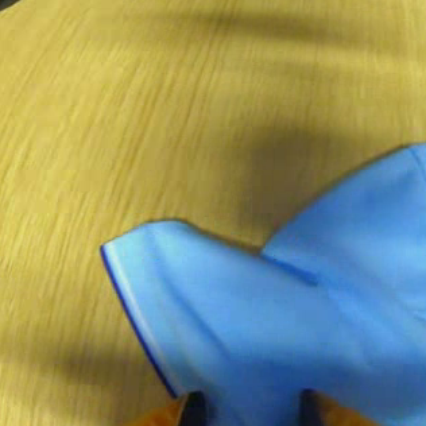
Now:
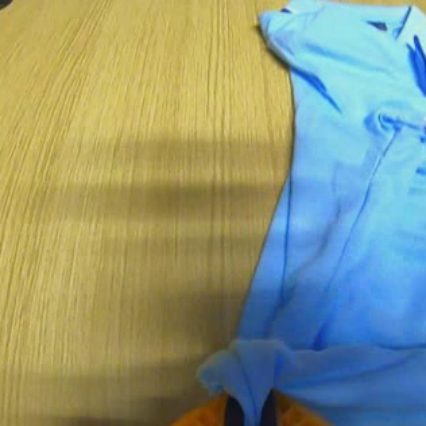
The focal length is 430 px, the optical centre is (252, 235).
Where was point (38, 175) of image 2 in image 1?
out of view
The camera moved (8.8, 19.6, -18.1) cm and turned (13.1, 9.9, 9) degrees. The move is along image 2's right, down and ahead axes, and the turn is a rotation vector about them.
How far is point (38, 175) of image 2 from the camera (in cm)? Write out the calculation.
Same point in image 1: out of view, so can't triangulate
Depth: about 27.3 cm
